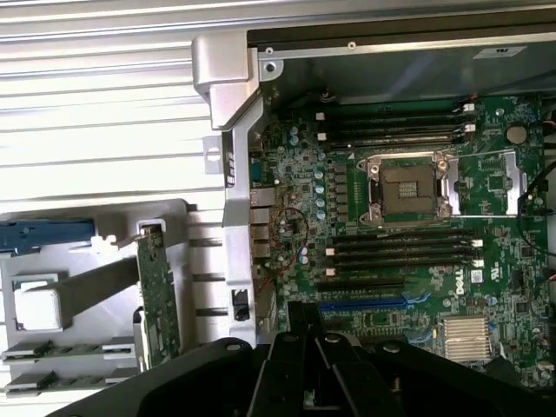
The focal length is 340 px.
- viewer distance to pixel <429, 232>: 14.0 inches
- distance from camera to pixel <494, 224>: 14.0 inches
- pixel <193, 301> z-depth: 15.0 inches
- 3D dist pixel <483, 208> to pixel <193, 301>: 12.9 inches
- farther object (pixel <460, 248> | pixel <503, 389>): pixel <460, 248>
- estimated depth of pixel <483, 208>: 14.0 inches
